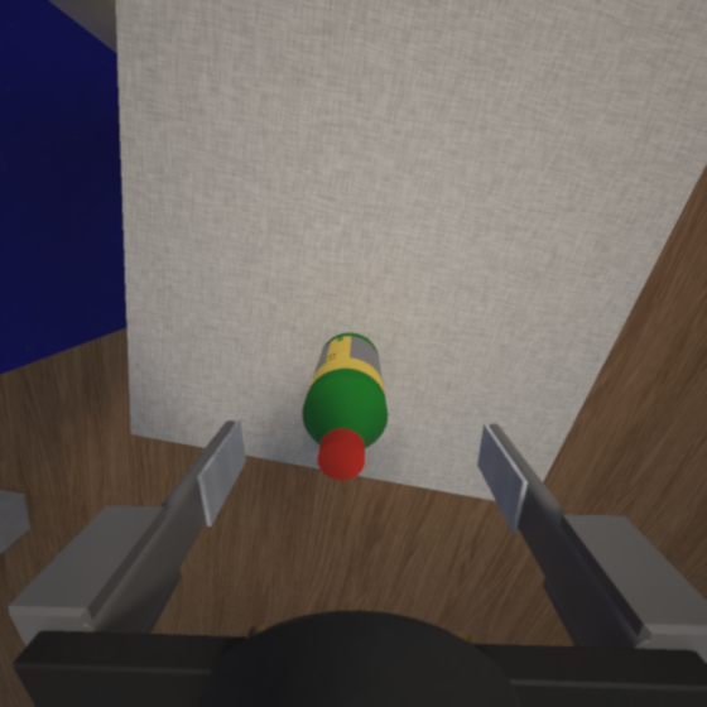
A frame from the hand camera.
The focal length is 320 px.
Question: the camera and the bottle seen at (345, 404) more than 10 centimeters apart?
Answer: Yes.

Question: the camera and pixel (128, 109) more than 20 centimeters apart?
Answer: Yes.

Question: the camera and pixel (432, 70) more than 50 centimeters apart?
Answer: No.

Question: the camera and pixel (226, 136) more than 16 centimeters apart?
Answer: Yes.

